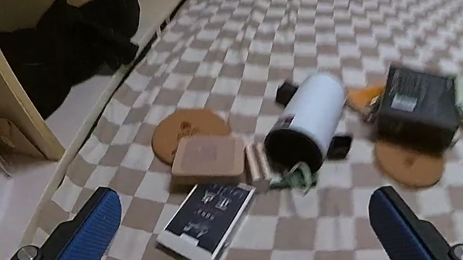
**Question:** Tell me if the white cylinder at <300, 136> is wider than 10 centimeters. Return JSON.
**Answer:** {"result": false}

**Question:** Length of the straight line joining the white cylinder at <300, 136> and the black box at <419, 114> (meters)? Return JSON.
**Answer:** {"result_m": 0.147}

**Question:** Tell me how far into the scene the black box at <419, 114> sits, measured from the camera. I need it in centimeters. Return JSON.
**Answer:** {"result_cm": 30.3}

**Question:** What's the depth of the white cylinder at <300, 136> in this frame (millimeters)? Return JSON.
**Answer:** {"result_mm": 300}

